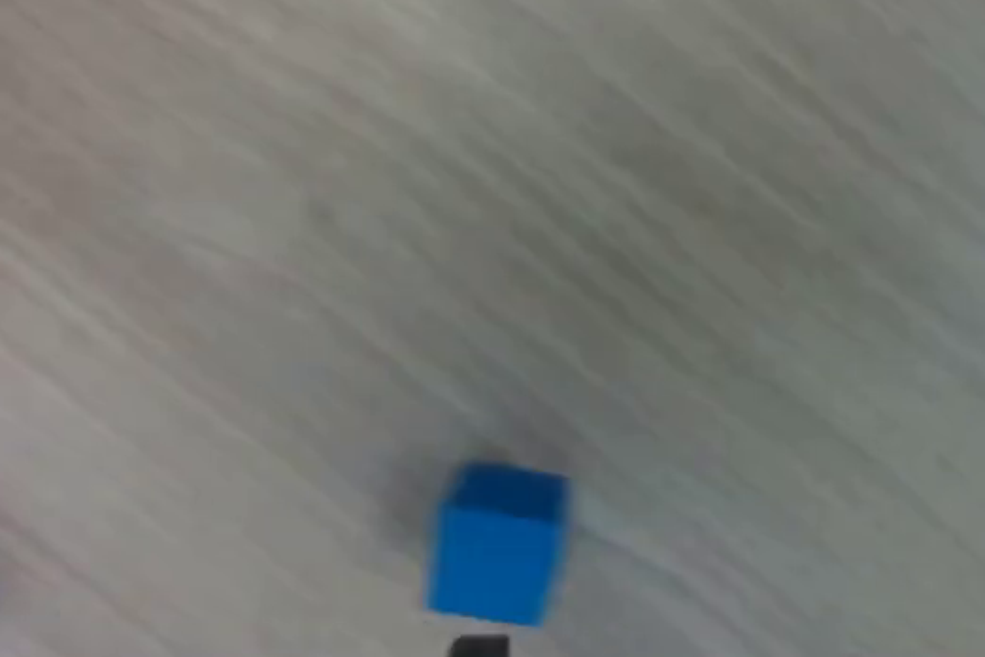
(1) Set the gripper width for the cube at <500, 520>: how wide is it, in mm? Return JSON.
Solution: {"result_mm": 27}
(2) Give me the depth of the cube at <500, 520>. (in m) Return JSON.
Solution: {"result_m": 0.248}
